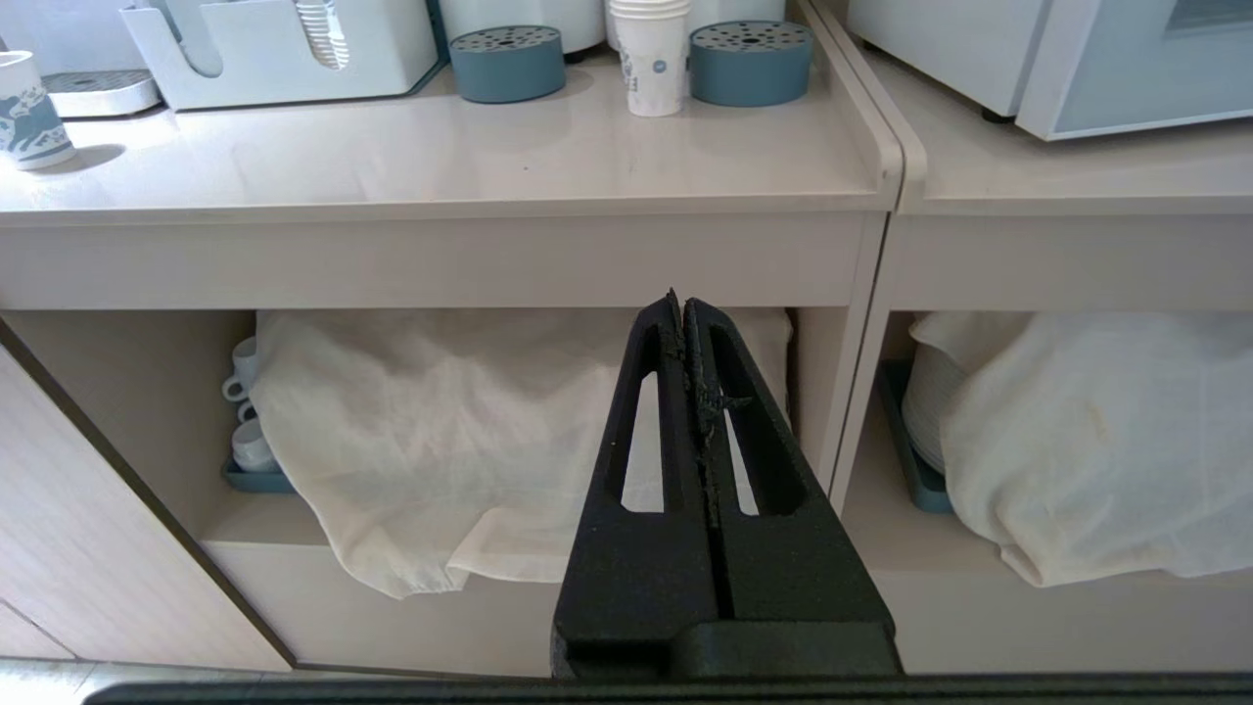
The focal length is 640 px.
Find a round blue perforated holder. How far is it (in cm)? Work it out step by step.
Location: (506, 57)
Opposite edges: (455, 72), (562, 55)
Size in the image = sqrt((562 - 455)**2 + (72 - 55)**2) = 108 px
Real size ~ 11.1 cm
Distance = focal length * real size / size in the image = 640 * 11.1 / 108 = 65.8 cm
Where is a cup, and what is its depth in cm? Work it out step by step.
Location: (237, 385)
Opposite edges: (233, 401), (253, 336)
Size in the image = sqrt((253 - 233)**2 + (401 - 336)**2) = 68 px
Real size ~ 10.1 cm
Distance = focal length * real size / size in the image = 640 * 10.1 / 68 = 95.1 cm
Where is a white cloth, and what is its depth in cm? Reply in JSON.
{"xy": [1098, 419], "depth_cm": 68.6}
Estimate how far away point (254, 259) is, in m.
0.537
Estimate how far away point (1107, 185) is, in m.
0.444
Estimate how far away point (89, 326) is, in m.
0.702
